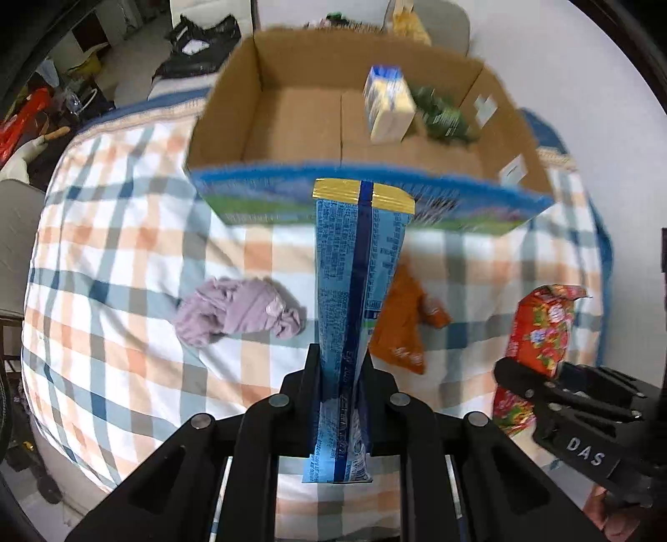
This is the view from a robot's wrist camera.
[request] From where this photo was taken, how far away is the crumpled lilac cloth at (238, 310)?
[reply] about 21 centimetres
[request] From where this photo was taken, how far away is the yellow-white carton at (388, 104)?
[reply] about 21 centimetres
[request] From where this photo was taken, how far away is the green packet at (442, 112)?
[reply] about 26 centimetres
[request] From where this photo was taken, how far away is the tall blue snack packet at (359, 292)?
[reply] about 8 centimetres
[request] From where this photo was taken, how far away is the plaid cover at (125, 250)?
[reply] about 22 centimetres
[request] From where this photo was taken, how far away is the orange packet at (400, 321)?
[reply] about 23 centimetres
